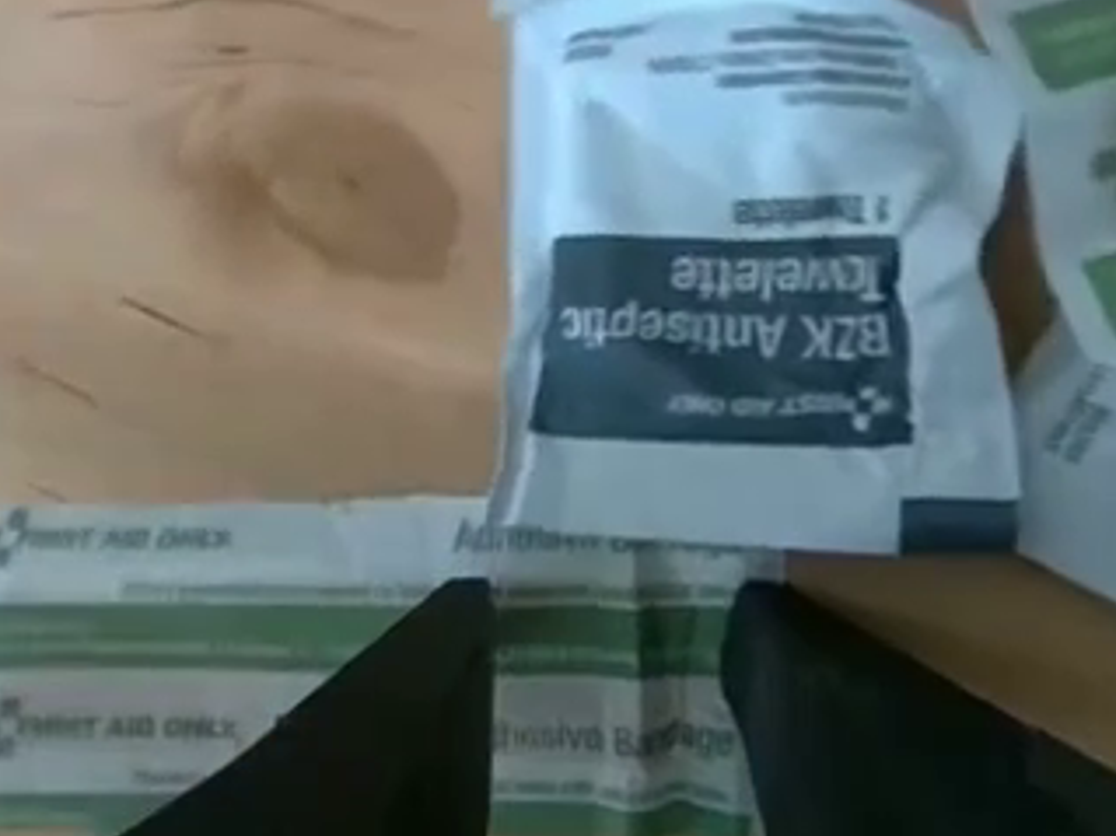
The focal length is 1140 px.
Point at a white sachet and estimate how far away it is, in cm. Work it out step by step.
Position in the image: (764, 120)
Endpoints: (512, 229), (977, 253)
Span in pixels = sqrt((977 - 512)**2 + (253 - 229)**2) = 466 px
Actual span ~ 3.9 cm
Depth = focal length * actual span / span in pixels = 1140 * 3.9 / 466 = 9.5 cm
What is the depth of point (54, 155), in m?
0.122
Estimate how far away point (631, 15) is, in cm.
9.6
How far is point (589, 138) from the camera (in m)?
0.097
